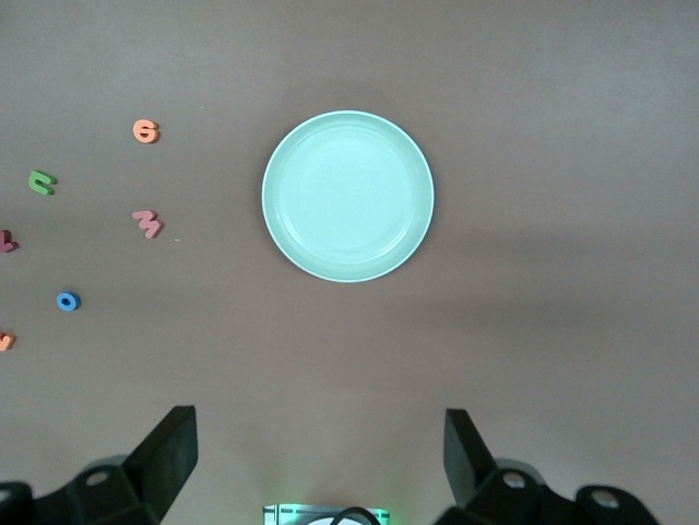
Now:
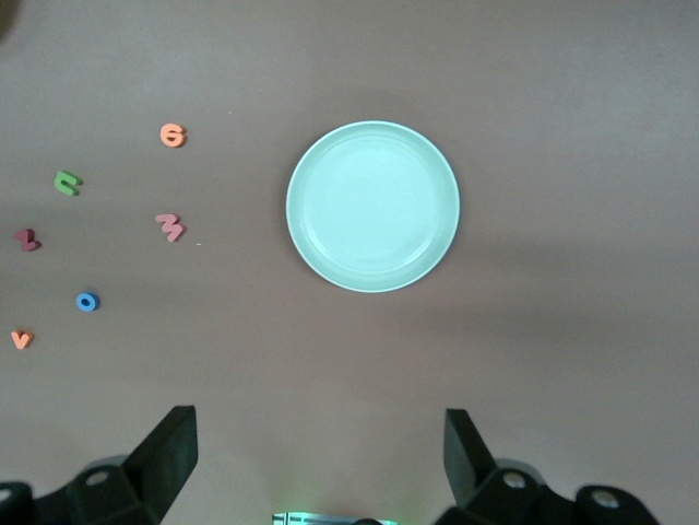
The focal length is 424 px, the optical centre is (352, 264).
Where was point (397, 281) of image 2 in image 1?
[375, 270]
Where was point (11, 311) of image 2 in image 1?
out of view
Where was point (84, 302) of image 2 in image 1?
[65, 302]
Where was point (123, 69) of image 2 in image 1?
[93, 66]
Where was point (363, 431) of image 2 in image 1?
[349, 421]
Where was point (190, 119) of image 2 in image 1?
[162, 115]
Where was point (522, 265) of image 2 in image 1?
[500, 250]
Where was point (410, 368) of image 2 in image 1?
[393, 356]
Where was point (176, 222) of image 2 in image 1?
[153, 218]
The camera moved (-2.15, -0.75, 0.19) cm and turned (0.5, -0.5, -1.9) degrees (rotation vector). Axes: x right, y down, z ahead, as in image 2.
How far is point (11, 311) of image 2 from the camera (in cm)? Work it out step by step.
In image 1: out of view, so can't triangulate
Estimated depth ≈ 55.9 cm
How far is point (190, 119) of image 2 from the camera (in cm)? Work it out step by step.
In image 1: (162, 115)
Lens distortion: small
Without the rotation = (162, 115) rotated by (-0.5, 0.5, 1.9) degrees = (172, 114)
Disparity in x = 172 − 190 = -18 px
Pixels from centre = 172 − 352 = -180 px
Depth = (focal length × move right − pixels from centre × move ahead) / disparity = (424 × (-2.15) − (-180) × 0.19) / (-18) = (-911.6 − (-34.2)) / (-18) = -877.4 / (-18) = 48.7 cm
